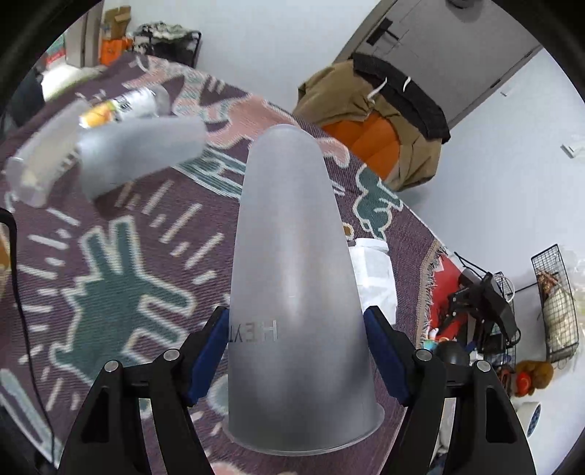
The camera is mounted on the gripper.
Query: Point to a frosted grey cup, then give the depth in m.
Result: (293, 263), 0.099 m
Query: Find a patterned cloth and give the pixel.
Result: (121, 292)
